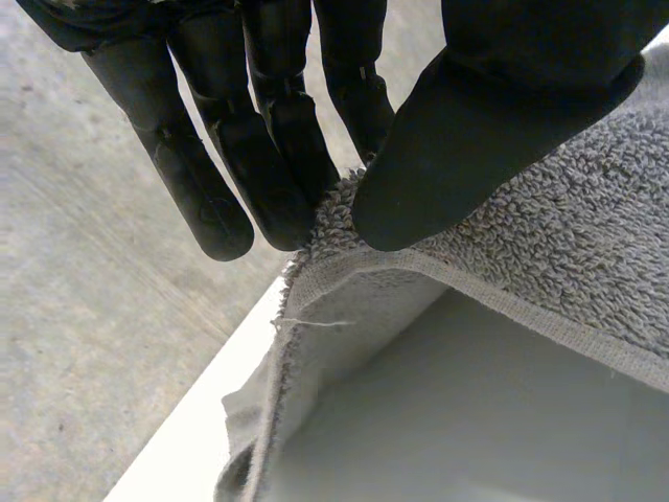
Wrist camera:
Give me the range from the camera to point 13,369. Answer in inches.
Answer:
19.0 in.
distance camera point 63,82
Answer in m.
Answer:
0.553 m.
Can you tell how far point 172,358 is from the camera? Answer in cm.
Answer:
58.7 cm.
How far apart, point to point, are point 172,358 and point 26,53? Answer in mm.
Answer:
449 mm.
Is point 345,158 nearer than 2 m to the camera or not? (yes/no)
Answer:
Yes.
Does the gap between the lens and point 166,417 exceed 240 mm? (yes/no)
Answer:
Yes.
